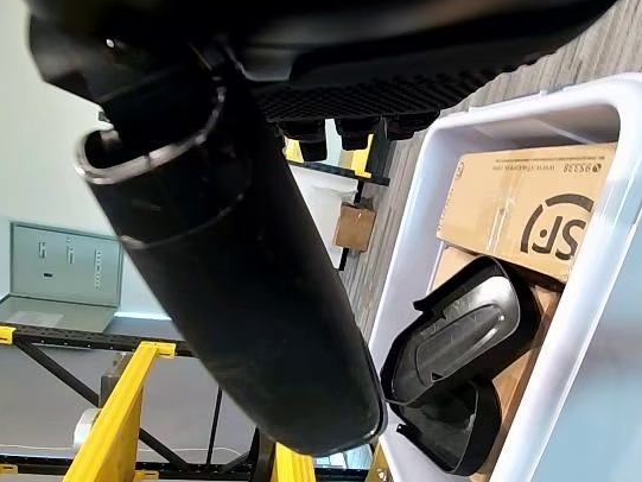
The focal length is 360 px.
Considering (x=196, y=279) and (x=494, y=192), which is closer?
(x=196, y=279)

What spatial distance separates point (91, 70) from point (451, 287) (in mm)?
522

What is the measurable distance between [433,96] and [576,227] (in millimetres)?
382

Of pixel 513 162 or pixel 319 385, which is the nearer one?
pixel 319 385

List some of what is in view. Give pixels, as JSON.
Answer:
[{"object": "box", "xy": [606, 308]}]

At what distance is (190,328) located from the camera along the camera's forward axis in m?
0.07

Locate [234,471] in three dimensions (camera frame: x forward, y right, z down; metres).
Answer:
(1.121, -0.274, 0.727)

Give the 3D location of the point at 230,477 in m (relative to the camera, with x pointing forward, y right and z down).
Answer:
(1.118, -0.285, 0.744)

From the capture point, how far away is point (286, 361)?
0.07 m

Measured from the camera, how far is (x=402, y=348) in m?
0.57

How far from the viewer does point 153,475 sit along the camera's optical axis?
1.05m

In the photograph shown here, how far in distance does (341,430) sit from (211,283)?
55 millimetres

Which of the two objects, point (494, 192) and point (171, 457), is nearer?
point (494, 192)

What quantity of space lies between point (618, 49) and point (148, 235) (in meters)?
1.12

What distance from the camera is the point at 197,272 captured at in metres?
0.06

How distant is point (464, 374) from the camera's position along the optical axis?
18.10 inches

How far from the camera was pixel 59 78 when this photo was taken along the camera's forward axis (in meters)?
0.05

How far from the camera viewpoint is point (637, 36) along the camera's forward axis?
2.550 ft
